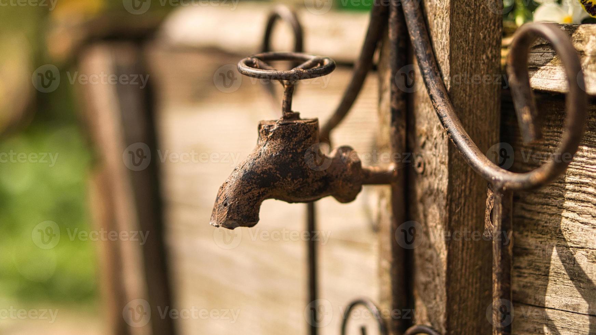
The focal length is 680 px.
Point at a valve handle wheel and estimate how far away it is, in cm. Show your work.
Position in the image: (288, 75)
Opposite edges: (238, 69), (334, 69)
Apparent size = 334 − 238 = 96 px
Physical size ≈ 5.5 cm
Depth = focal length × physical size ÷ apparent size = 680 × 5.5 ÷ 96 = 39.0 cm
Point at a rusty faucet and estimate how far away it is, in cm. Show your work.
Position in the image: (288, 154)
Opposite edges: (254, 224), (317, 56)
Apparent size = √((317 − 254)² + (224 − 56)²) = 179 px
Physical size ≈ 10.1 cm
Depth = focal length × physical size ÷ apparent size = 680 × 10.1 ÷ 179 = 38.4 cm
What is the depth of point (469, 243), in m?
0.411
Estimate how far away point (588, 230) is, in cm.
37.8
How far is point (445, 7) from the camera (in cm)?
38.3
